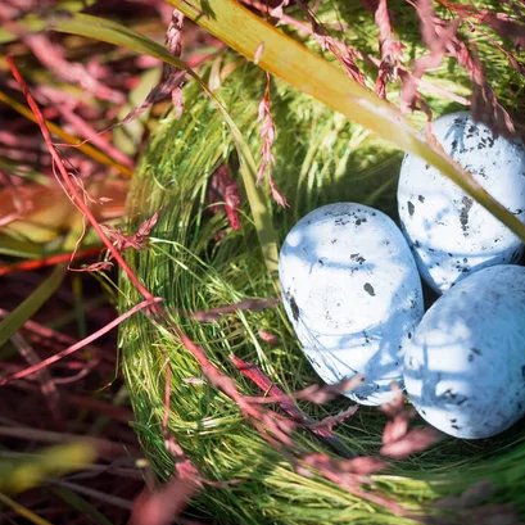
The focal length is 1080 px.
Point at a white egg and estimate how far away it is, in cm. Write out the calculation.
Pixel: (352, 295)
Opposite edges: (331, 206), (375, 403)
Size in pixels = sqrt((375 - 331)**2 + (403 - 206)**2) = 202 px
True size ~ 3.1 cm
Depth = focal length * true size / size in pixels = 1080 * 3.1 / 202 = 16.6 cm
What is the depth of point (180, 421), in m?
0.161
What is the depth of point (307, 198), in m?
0.185
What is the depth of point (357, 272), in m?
0.163
